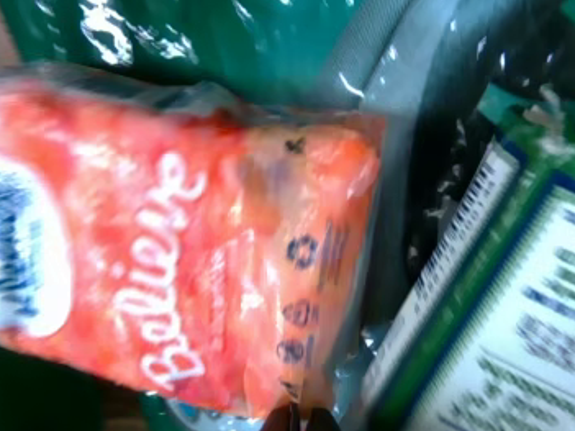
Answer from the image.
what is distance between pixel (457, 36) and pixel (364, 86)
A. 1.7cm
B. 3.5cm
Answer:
A. 1.7cm
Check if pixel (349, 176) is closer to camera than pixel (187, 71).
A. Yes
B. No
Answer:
A. Yes
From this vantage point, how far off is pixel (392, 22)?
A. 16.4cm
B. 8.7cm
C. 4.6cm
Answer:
B. 8.7cm
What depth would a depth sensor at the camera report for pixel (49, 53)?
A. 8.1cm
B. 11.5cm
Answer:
B. 11.5cm
